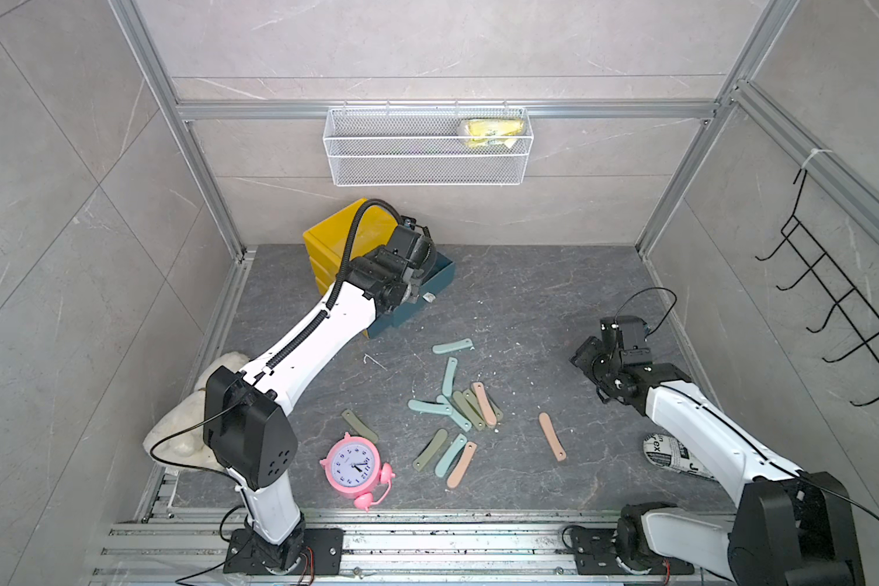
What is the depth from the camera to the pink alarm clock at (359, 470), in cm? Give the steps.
Real size ≈ 14.3 cm
Edge pixels: (332, 443), (386, 497)
Size in pixels = √((386 - 332)² + (497 - 443)²) = 76 px
Focal length ≈ 430 px
Depth = focal length × real size / size in pixels = 430 × 14.3 / 76 = 80.9 cm
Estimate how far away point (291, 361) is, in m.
0.49
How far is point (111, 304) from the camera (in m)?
0.77
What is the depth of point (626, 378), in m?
0.64
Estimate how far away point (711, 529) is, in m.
0.53
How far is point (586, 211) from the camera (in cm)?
116.8
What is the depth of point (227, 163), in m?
1.06
